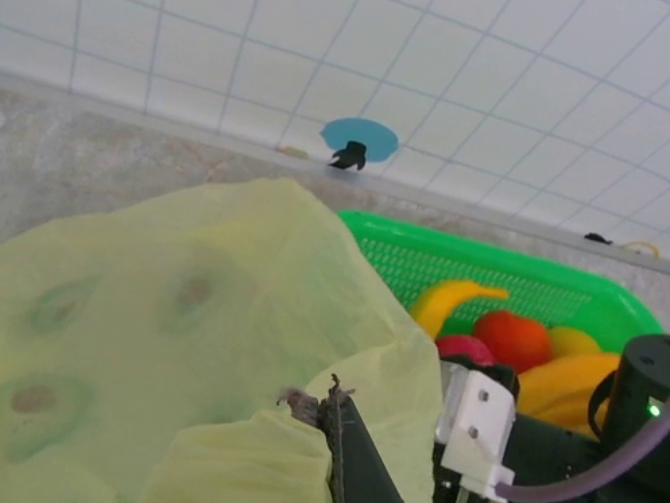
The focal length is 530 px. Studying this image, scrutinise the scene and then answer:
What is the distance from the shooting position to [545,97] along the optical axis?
0.555m

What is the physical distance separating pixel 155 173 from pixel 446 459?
368 millimetres

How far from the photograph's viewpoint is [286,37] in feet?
1.610

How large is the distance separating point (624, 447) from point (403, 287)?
0.268m

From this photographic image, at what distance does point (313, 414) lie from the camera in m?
0.087

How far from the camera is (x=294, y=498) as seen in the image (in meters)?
0.070

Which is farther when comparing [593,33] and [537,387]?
[593,33]

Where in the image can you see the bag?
(130,364)

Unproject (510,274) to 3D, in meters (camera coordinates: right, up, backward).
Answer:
(0.162, -0.021, -0.494)

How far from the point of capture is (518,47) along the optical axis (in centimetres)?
50.6

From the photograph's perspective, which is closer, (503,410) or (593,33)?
(503,410)

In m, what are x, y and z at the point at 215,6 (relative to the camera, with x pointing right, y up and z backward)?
(-0.107, 0.219, -0.463)

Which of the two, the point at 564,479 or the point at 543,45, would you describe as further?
the point at 543,45

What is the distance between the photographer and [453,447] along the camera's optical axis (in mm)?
269

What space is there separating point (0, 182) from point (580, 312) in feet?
1.805

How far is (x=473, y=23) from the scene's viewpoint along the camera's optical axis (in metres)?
0.485

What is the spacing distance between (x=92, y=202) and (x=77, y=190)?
0.018m

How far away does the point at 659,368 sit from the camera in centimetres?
26.9
